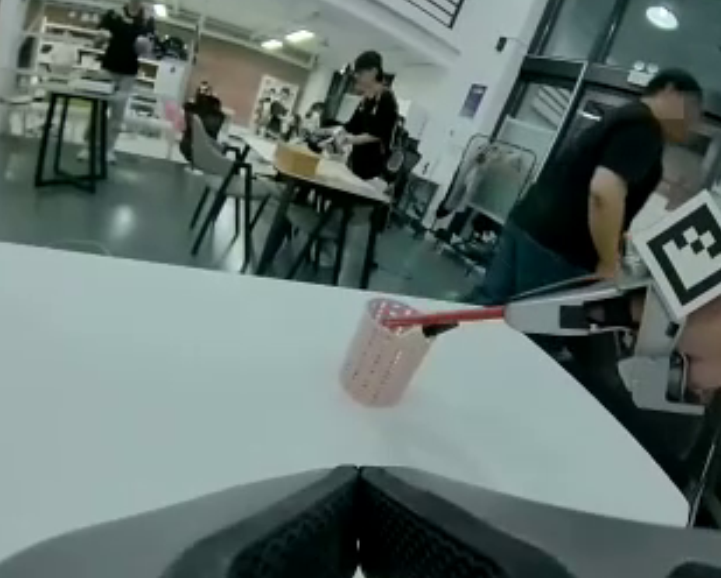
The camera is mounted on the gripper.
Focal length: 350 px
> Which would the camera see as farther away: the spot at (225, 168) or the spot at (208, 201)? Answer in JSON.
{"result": "spot at (208, 201)"}
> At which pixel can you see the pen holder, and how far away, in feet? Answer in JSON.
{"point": [381, 350], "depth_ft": 1.2}
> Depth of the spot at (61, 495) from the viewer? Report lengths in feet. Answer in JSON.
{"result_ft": 0.6}
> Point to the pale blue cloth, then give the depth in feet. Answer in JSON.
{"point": null, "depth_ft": null}
